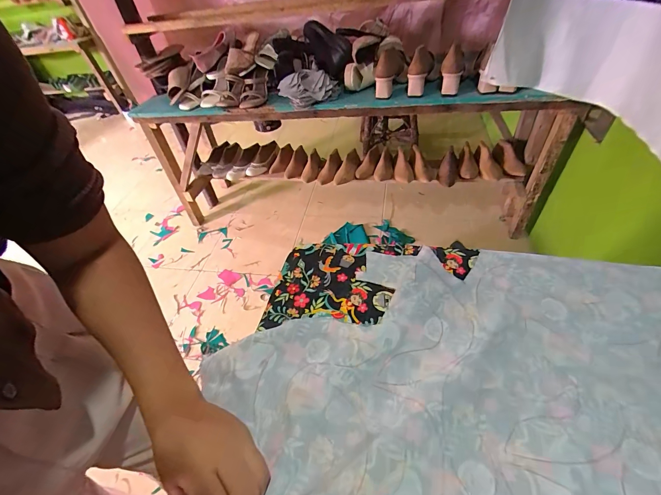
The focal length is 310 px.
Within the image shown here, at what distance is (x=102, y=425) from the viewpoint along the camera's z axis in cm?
38.0

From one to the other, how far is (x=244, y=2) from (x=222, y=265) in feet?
3.341

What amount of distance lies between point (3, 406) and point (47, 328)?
12.8 cm

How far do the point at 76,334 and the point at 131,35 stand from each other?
1231 millimetres

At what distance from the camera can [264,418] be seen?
0.284 meters

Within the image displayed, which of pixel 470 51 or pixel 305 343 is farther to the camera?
pixel 470 51

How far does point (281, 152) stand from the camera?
147.5cm

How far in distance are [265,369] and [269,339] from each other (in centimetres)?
3.1

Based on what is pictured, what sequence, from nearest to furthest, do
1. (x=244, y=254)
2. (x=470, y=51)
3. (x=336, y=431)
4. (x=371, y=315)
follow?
(x=336, y=431) → (x=371, y=315) → (x=470, y=51) → (x=244, y=254)

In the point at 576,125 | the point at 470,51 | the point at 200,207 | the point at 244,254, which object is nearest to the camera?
the point at 576,125

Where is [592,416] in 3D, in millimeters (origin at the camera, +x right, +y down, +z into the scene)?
(226, 146, 265)

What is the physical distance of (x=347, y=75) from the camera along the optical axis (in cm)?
106.5

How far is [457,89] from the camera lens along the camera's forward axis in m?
0.951

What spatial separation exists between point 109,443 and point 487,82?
1158mm

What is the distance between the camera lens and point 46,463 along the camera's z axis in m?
0.329

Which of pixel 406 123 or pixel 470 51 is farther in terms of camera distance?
pixel 406 123

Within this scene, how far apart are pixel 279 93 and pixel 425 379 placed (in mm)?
1048

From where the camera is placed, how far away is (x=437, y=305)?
344 mm

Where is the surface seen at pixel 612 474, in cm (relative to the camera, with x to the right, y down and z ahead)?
(21.6, 17.5, 23.5)

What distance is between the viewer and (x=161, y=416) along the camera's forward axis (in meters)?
0.257

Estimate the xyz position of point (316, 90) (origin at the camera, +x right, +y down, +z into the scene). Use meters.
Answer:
(-0.048, -0.511, 1.001)

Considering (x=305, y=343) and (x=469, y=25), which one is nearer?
(x=305, y=343)

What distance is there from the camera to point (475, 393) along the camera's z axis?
280 mm
